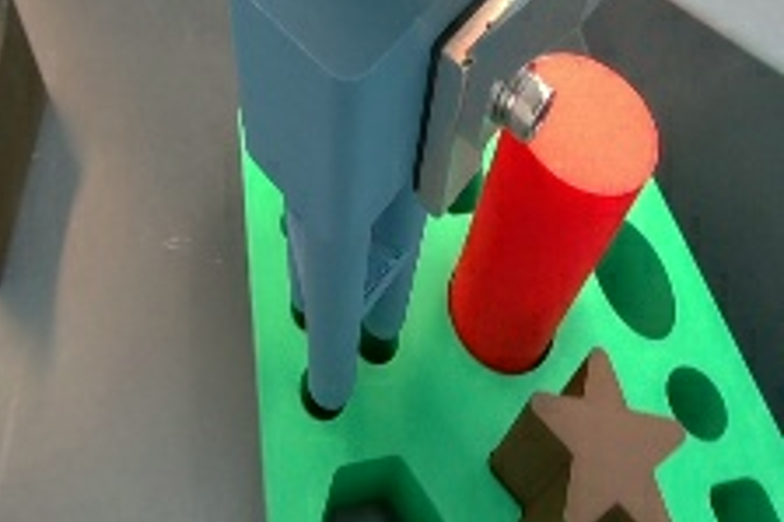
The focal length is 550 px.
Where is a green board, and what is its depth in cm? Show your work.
Location: (418, 429)
Edge pixels: (260, 397), (761, 397)
Size in pixels = 761 - 260 = 501 px
Real size ≈ 23.1 cm
Distance = focal length × real size / size in pixels = 550 × 23.1 / 501 = 25.4 cm
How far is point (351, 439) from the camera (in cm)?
23.4
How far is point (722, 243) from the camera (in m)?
0.313
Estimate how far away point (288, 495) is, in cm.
22.2
